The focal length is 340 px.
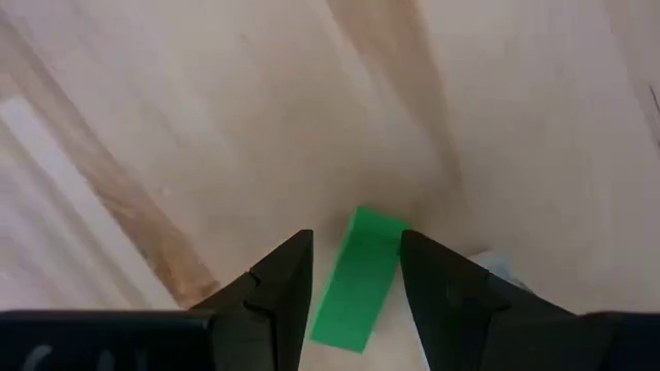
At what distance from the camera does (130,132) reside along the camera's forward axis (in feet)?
0.347

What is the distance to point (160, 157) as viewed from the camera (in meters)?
0.108

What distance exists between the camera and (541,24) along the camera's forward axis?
0.114 metres

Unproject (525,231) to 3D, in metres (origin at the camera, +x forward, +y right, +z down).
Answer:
(0.126, 0.073, 0.016)

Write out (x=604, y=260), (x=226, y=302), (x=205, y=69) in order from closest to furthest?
1. (x=226, y=302)
2. (x=205, y=69)
3. (x=604, y=260)

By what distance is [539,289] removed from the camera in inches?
5.13

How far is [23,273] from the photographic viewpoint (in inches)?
4.31

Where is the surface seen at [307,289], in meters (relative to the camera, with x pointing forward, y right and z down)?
(0.091, -0.007, 0.027)

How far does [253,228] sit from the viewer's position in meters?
0.115

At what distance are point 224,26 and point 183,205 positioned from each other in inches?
2.33

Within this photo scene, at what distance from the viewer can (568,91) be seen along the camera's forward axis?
0.390 ft

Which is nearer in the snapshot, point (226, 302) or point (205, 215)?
point (226, 302)

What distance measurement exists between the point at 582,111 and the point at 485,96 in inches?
1.51

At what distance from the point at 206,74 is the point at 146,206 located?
48 millimetres

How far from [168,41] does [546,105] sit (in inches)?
5.09

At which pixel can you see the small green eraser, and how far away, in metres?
(356,280), 0.119 metres

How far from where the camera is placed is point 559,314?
59 mm

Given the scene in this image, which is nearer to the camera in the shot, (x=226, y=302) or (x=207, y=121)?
(x=226, y=302)
